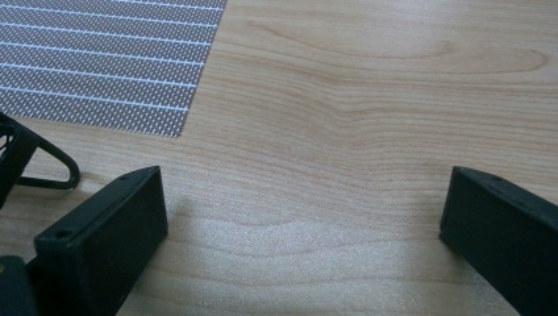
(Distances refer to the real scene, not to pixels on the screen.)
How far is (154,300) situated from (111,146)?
0.198ft

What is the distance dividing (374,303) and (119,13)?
171mm

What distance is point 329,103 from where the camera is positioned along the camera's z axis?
120mm

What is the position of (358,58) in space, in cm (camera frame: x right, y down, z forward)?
(3.7, -4.6, 13.1)

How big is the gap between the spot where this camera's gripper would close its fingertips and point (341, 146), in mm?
19

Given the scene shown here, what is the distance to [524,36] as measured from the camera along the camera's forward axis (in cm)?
13.8

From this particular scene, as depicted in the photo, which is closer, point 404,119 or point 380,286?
point 380,286

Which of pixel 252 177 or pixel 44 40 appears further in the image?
pixel 44 40

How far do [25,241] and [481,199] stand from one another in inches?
5.40

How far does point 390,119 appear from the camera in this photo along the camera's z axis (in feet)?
0.383

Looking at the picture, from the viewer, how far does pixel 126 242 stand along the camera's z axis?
2.61 inches

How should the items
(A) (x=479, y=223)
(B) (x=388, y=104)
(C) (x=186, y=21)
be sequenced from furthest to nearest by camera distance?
(C) (x=186, y=21)
(B) (x=388, y=104)
(A) (x=479, y=223)

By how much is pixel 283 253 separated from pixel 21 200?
95mm

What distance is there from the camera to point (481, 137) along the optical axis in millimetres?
113

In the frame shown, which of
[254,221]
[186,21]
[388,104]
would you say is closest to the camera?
[254,221]

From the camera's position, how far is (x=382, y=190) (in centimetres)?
10.3

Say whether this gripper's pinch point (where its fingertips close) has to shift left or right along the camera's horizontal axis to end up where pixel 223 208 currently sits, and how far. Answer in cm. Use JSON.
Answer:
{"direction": "left", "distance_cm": 2.8}

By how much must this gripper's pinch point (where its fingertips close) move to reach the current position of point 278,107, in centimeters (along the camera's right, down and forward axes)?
(-0.9, -2.8, 0.7)

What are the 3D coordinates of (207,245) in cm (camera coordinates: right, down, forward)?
(-2.4, 2.9, 9.5)

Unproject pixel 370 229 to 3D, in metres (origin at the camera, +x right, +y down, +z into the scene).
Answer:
(0.031, 0.024, 0.097)

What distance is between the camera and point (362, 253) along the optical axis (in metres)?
0.093

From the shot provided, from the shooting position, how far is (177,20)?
0.466 ft

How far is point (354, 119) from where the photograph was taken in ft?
0.383

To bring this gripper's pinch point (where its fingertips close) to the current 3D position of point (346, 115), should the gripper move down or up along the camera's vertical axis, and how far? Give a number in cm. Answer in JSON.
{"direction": "up", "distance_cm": 2.4}

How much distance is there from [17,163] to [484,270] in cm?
11.9

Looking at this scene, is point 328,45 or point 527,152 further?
point 328,45

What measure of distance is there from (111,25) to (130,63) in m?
0.030
